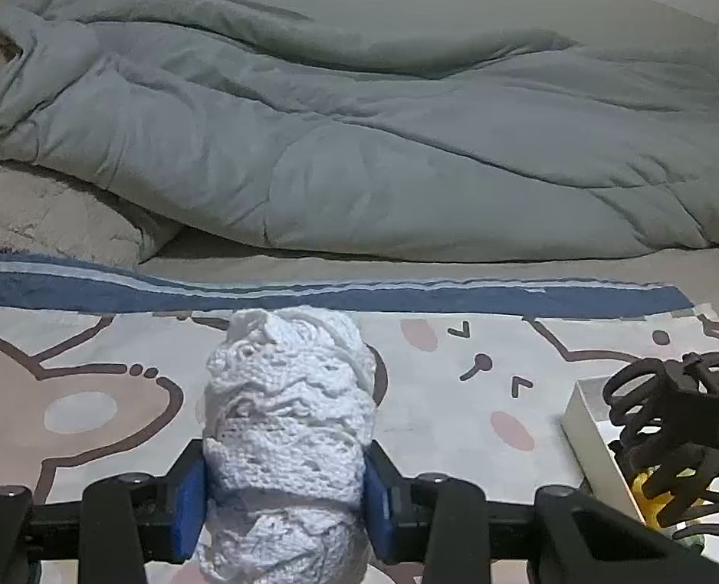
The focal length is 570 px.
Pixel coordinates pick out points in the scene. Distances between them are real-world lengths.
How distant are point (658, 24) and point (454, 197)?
938 mm

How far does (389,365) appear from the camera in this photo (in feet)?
1.696

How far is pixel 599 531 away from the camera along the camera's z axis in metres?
0.086

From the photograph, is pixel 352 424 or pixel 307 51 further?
pixel 307 51

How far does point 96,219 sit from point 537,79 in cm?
80.9

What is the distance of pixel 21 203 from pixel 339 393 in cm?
56.3

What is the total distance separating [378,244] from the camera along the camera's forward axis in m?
0.711

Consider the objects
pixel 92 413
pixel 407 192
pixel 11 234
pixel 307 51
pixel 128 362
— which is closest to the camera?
pixel 92 413

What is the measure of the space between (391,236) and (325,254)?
8.8 centimetres

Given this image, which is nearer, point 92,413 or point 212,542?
point 212,542

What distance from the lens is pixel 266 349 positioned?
130 millimetres

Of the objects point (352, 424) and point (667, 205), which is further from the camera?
point (667, 205)

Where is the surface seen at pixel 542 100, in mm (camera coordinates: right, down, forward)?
(305, -314, 871)

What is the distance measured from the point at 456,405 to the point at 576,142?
1.635 ft

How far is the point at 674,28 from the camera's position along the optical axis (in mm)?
1173

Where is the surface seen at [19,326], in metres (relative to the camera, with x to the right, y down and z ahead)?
(-0.332, 0.031, 0.492)

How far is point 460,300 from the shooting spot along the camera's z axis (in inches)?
24.52

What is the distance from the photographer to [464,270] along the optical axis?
0.722 m

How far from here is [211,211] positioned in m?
0.654

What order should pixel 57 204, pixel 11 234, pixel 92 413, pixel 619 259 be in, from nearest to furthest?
1. pixel 92 413
2. pixel 11 234
3. pixel 57 204
4. pixel 619 259

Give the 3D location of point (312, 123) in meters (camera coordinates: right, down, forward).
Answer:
(-0.061, -0.232, 0.762)

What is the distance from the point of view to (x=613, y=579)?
0.066 meters

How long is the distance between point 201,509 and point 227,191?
1.879 ft
